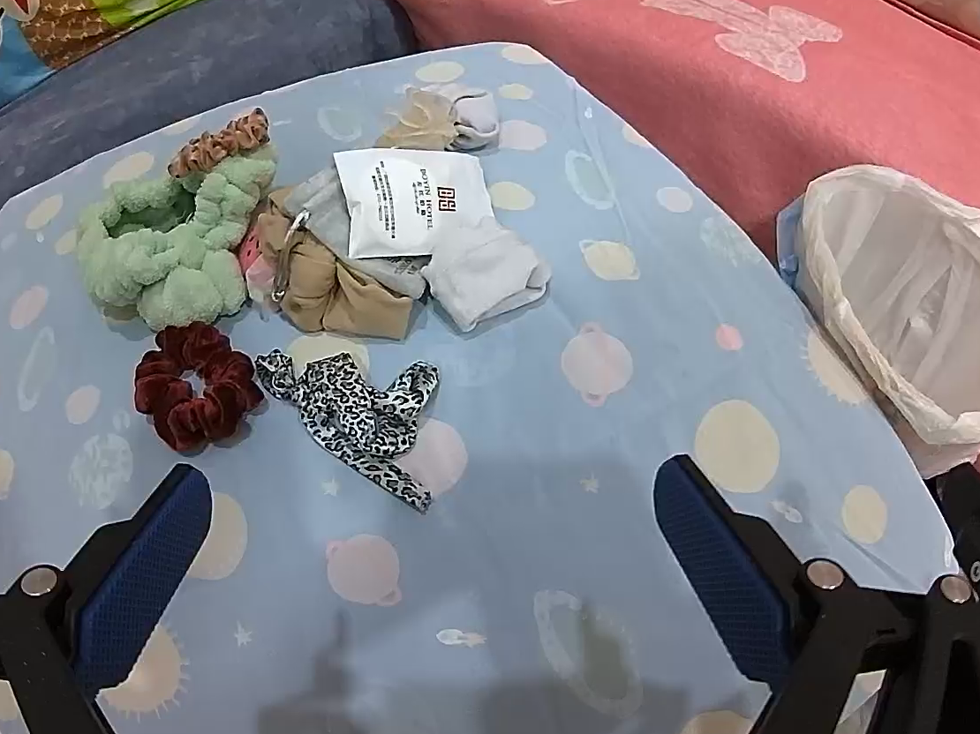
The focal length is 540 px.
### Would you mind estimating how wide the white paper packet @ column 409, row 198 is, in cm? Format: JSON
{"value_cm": 6.6}

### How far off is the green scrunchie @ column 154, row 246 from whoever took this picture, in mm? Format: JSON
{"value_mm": 300}

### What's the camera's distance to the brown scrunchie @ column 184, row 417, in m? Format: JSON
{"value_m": 0.271}

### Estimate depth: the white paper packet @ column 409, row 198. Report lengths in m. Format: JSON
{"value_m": 0.318}

